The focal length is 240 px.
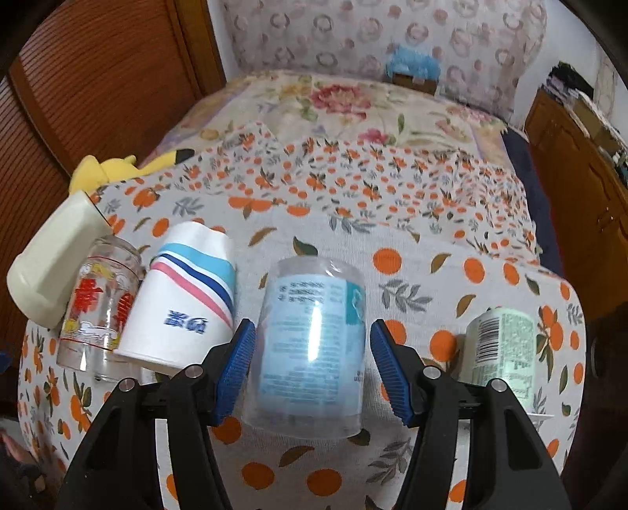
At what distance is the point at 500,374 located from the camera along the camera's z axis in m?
0.08

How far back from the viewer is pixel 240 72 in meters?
1.50

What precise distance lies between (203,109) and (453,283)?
99.5 centimetres

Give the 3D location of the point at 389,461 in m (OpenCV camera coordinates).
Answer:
(0.047, 0.121, 0.106)

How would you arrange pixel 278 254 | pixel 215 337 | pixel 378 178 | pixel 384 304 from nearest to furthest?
pixel 215 337 < pixel 384 304 < pixel 278 254 < pixel 378 178

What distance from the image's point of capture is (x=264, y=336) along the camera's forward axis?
0.10m

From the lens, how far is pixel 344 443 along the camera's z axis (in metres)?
0.12

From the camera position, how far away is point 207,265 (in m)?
0.12

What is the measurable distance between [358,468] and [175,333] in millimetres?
129

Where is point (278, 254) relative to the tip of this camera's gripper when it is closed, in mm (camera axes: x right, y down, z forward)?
(-26, -44, 46)

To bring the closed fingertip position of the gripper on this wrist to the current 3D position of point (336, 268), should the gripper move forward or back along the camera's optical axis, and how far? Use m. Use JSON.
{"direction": "back", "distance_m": 0.018}

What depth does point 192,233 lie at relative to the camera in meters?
0.13

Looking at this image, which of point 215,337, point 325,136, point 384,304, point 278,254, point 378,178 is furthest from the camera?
point 325,136

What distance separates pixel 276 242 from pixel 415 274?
10.5cm

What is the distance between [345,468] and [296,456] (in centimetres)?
3.1

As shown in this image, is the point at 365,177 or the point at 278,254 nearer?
the point at 278,254

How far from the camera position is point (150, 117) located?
668 millimetres

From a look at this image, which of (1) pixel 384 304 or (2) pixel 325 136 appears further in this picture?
(2) pixel 325 136

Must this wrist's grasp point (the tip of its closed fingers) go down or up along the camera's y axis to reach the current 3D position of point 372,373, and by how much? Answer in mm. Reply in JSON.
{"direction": "down", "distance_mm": 30}

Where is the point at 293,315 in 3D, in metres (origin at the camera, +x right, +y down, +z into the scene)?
(-0.008, 0.021, 0.098)

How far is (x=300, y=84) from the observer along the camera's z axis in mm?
864

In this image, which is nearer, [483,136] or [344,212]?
[344,212]

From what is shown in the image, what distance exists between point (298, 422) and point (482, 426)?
0.221 ft

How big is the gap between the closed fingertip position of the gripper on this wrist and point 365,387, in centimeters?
4.9

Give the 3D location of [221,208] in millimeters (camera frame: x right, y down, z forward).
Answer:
(-81, -49, 200)

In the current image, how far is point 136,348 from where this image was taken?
0.263 feet

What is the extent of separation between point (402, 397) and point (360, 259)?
112 mm
